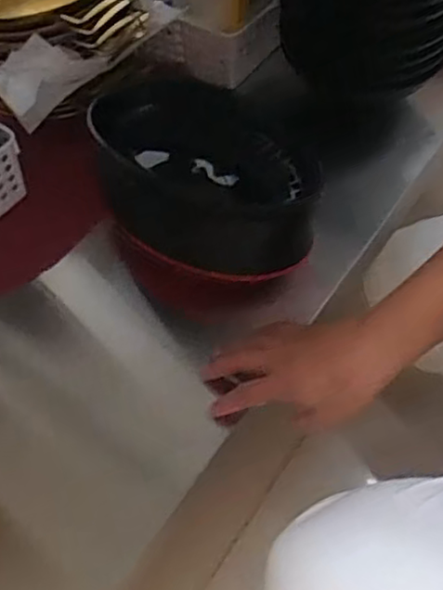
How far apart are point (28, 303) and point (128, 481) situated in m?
0.270

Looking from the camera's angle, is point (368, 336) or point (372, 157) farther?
point (372, 157)

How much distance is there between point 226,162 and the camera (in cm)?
65.3

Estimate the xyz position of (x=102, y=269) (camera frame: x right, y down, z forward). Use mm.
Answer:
(-125, -27, 713)

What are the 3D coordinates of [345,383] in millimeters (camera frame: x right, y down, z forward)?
(92, 66, 519)

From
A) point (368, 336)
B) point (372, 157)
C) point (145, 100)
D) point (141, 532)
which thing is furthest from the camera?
point (141, 532)

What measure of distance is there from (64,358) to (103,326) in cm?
8.1

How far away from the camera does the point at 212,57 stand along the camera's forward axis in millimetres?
770

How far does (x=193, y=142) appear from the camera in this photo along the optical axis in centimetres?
63.9

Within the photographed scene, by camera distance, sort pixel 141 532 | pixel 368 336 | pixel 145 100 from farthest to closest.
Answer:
pixel 141 532
pixel 145 100
pixel 368 336

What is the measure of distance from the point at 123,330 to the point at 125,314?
2.3cm

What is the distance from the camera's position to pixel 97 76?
26.27 inches

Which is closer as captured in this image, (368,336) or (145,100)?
(368,336)

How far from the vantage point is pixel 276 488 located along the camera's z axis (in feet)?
2.558

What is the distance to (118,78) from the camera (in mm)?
679

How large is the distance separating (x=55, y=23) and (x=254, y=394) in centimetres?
39.5

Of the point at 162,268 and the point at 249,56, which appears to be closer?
the point at 162,268

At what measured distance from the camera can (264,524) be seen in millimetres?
764

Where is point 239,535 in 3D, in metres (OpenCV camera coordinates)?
(0.018, 0.256, 0.750)

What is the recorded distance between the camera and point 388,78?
0.673 meters

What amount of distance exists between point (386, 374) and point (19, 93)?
1.413ft

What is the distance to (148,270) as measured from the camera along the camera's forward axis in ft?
2.176

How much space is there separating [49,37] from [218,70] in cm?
22.2
